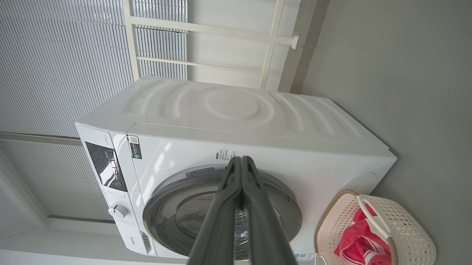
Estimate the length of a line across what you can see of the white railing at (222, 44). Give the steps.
True size ≈ 92.9 cm
Endpoints: (128, 44), (296, 44)
Size in pixels = 296 − 128 = 168 px
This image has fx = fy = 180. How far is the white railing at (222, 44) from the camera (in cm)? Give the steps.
Distance = focal length × true size ÷ size in pixels = 180 × 92.9 ÷ 168 = 99.5 cm
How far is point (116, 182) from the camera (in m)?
0.485
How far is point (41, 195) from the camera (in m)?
1.746
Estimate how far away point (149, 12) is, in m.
0.981
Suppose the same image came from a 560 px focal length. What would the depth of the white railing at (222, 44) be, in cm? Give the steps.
Distance = focal length × true size ÷ size in pixels = 560 × 92.9 ÷ 168 = 309.7 cm
